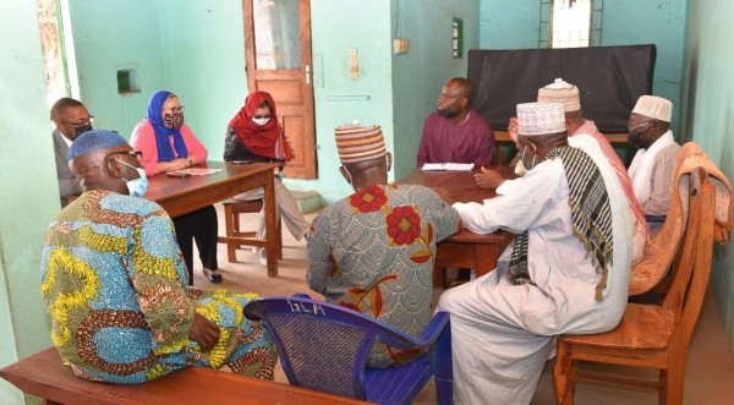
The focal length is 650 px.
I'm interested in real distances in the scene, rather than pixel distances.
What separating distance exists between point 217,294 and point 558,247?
134 cm

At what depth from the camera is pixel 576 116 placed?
13.4ft

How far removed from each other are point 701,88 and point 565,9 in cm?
371

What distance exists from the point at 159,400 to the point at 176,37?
20.9 feet

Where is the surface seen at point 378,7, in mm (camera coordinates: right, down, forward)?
(112, -1881, 6285)

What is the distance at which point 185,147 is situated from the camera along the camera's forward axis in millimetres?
4746

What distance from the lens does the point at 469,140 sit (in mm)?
4895

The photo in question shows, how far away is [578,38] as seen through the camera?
8.57 m

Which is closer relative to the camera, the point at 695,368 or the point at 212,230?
the point at 695,368

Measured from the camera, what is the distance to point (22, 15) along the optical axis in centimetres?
266

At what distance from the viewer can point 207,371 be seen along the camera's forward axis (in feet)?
7.00

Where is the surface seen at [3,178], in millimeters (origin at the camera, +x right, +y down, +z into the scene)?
(-1476, -99, 2635)

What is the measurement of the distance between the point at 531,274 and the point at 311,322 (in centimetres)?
107

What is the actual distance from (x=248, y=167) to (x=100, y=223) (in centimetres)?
284

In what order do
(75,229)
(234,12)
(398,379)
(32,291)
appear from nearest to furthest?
(75,229), (398,379), (32,291), (234,12)

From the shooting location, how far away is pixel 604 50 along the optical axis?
20.7 feet

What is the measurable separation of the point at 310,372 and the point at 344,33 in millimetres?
5004

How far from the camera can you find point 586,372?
2869 millimetres

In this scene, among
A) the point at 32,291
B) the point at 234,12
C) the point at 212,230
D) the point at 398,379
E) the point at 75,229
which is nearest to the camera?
the point at 75,229

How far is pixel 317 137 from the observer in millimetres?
6910

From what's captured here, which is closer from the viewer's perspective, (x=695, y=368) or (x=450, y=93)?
(x=695, y=368)

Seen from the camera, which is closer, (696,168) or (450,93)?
(696,168)

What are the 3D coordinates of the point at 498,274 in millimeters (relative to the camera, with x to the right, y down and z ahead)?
(562, 308, 2777)
